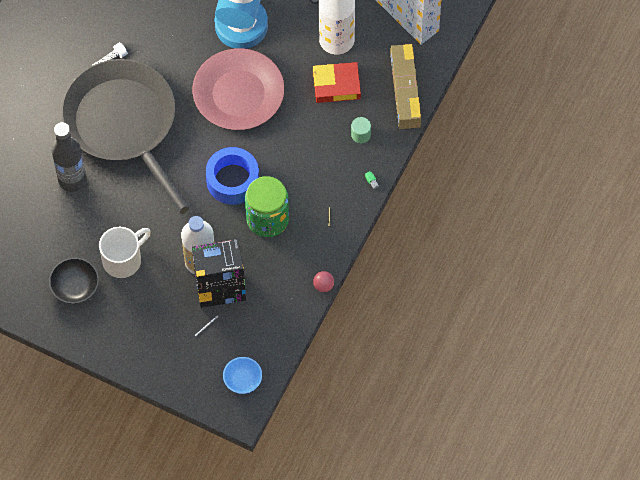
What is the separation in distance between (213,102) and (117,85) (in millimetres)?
210

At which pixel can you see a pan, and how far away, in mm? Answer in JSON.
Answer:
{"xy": [122, 114], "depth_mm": 5536}

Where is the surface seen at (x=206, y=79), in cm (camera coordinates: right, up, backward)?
(-24.2, 34.2, -556.0)

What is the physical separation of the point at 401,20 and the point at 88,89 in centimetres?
68.7

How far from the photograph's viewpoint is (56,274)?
5.37 meters

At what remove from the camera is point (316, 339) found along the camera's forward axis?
19.916 feet

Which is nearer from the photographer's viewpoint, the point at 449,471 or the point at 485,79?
the point at 449,471

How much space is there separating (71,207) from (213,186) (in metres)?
0.30

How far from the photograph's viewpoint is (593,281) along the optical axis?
612.8 cm

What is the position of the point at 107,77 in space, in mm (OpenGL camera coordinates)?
(-453, 347, -5564)

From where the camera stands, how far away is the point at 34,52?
5.60 metres

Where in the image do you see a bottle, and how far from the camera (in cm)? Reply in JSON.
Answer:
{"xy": [68, 160], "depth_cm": 533.6}

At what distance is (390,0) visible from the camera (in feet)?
18.32

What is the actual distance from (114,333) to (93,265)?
160 mm

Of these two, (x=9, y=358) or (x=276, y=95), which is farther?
(x=9, y=358)

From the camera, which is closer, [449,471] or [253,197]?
[253,197]

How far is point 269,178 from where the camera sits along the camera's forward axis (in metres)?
5.34

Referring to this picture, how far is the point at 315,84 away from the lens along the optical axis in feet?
18.17

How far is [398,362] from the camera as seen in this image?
19.834ft
